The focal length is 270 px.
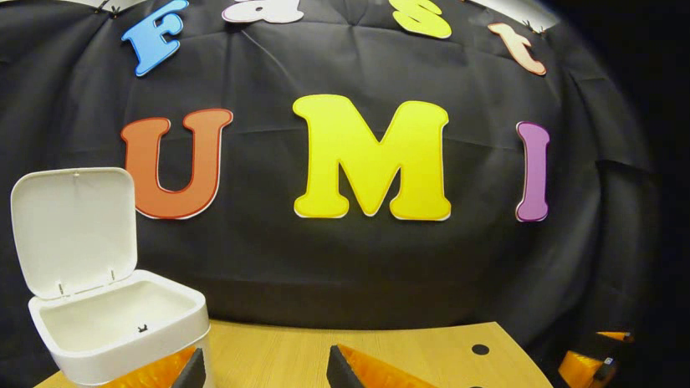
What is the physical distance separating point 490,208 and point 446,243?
150 mm

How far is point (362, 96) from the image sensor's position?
0.57 metres

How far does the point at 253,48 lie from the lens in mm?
566

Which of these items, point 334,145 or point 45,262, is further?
point 334,145

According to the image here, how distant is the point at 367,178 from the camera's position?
1.815ft

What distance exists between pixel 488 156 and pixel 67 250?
81.5cm

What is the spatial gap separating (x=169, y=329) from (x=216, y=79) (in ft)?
2.06

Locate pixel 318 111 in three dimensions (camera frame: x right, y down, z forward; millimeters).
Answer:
(-47, -203, 554)

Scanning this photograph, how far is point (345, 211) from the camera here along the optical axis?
549 millimetres

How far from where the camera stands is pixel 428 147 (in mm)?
570

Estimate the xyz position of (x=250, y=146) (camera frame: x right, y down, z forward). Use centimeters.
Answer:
(-19.6, -12.1, 54.4)

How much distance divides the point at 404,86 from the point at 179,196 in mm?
598

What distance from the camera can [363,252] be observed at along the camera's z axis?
0.56m

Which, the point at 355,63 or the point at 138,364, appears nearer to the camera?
the point at 138,364

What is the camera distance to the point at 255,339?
52.3cm

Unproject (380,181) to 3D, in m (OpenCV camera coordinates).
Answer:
(0.074, -0.030, 0.555)

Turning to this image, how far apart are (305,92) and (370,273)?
18.66 inches

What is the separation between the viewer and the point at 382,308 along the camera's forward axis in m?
0.59

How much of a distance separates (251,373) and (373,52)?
34.27 inches

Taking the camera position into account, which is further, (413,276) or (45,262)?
(413,276)

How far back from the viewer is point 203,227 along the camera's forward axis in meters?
0.52
